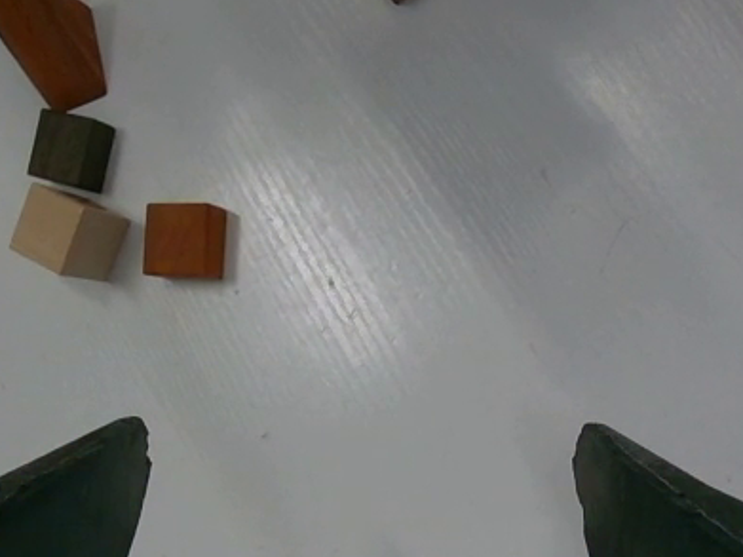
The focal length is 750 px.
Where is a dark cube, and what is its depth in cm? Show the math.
Pixel: (71, 151)
Opposite edges: (35, 141), (109, 160)
Span in pixels = √((109 − 35)² + (160 − 141)²) = 76 px
True span ≈ 3.2 cm
Depth = focal length × true span / span in pixels = 750 × 3.2 / 76 = 31.6 cm
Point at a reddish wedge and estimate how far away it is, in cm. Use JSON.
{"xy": [38, 31], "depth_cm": 31.0}
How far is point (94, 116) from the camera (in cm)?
33.0
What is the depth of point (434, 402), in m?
0.281
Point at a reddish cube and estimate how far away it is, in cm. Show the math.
Pixel: (185, 240)
Opposite edges: (146, 236), (227, 244)
Span in pixels = √((227 − 146)² + (244 − 236)²) = 81 px
True span ≈ 3.3 cm
Depth = focal length × true span / span in pixels = 750 × 3.3 / 81 = 30.6 cm
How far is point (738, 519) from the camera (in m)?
0.094
